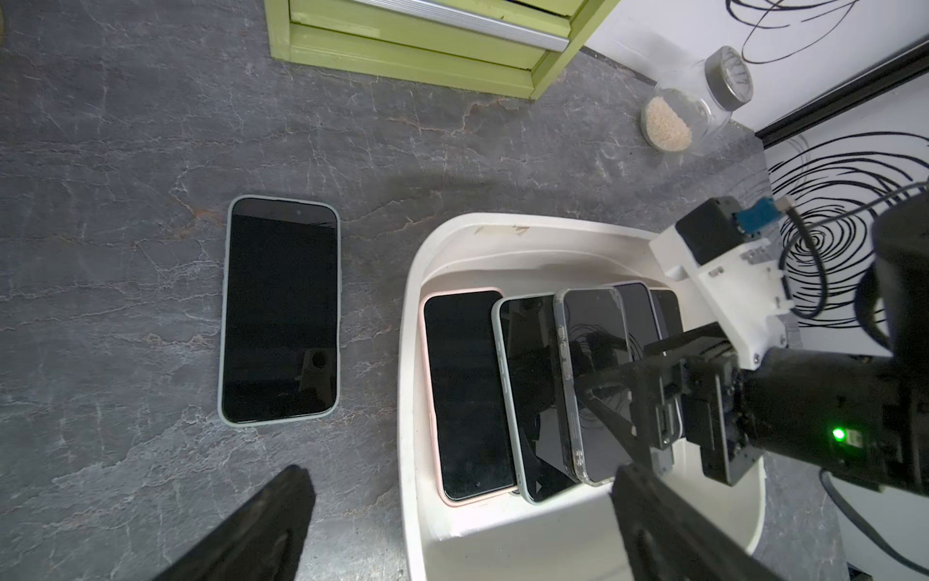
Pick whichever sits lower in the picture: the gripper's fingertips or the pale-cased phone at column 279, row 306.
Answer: The gripper's fingertips.
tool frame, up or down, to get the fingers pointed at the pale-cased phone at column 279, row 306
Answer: Down.
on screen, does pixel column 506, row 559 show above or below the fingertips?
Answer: Below.
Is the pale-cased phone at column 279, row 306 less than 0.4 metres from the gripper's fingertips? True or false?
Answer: True.
